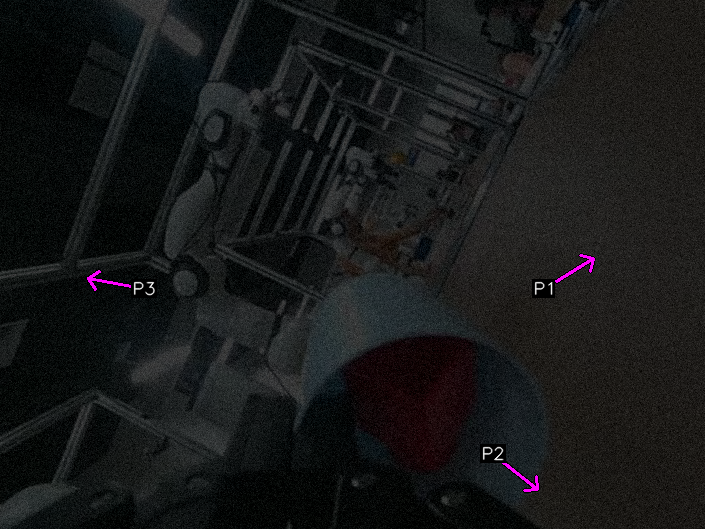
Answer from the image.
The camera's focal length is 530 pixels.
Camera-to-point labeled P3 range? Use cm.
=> Roughly 465.8 cm
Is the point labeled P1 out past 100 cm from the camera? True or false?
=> False
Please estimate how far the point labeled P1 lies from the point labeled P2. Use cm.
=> Roughly 24.0 cm
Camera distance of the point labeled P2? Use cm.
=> Roughly 42.9 cm
